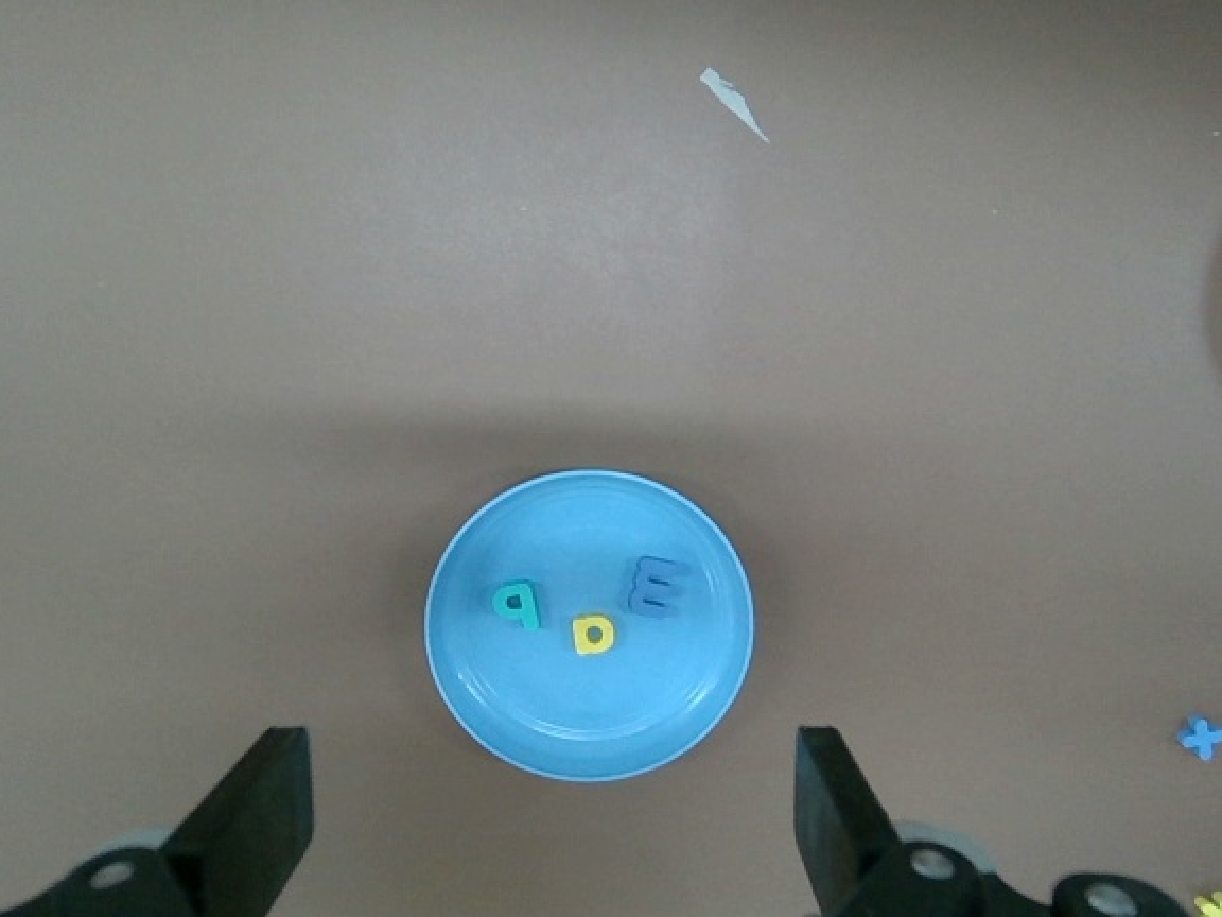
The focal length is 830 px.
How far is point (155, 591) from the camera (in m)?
0.503
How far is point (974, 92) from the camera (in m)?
0.485
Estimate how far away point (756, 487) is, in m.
0.512
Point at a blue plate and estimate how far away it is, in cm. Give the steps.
Pixel: (588, 606)
Edges: (427, 626), (752, 626)
Span in pixels = 752 - 427 = 325 px
Physical span ≈ 19.6 cm
Depth = focal length * physical span / span in pixels = 830 * 19.6 / 325 = 50.1 cm
